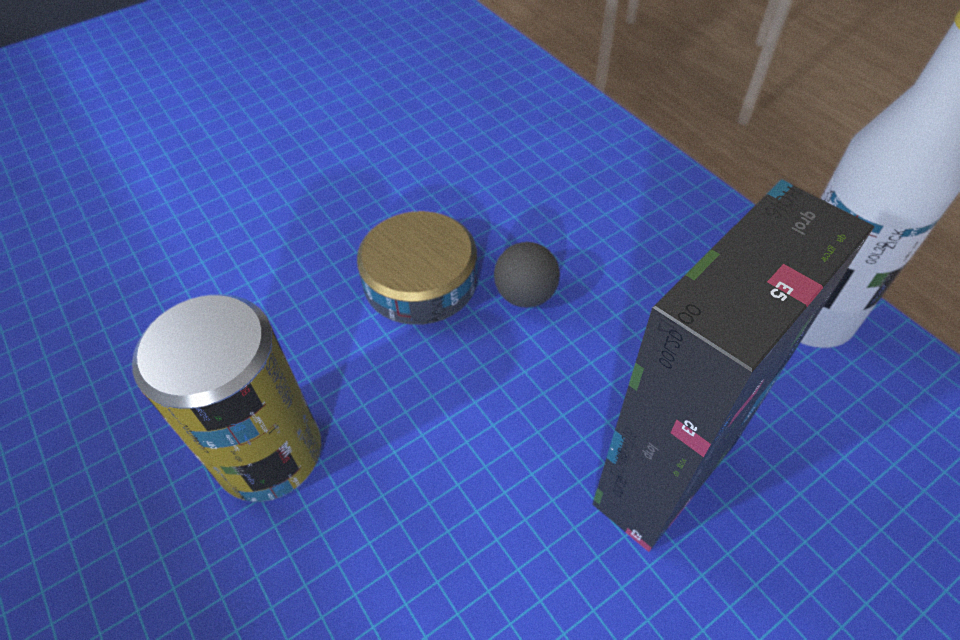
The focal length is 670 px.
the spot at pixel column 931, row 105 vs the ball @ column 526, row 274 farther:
the ball @ column 526, row 274
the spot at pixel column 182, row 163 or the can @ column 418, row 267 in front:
the can @ column 418, row 267
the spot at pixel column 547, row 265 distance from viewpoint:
17.8 inches
